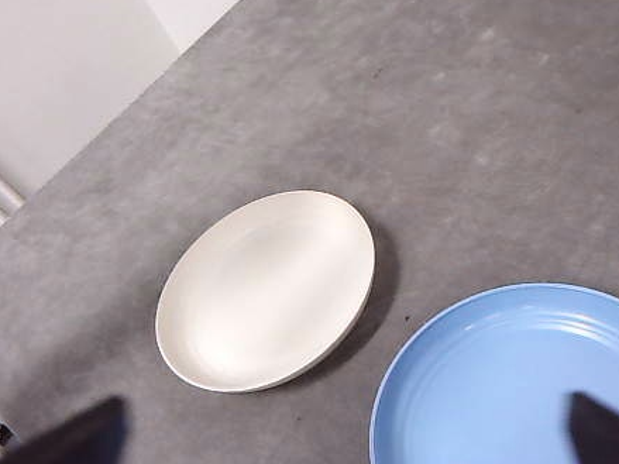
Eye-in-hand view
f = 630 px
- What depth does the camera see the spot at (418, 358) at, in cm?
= 42.7
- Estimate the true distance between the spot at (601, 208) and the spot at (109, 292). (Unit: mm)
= 456
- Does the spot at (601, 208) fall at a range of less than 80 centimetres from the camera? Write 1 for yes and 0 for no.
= 1
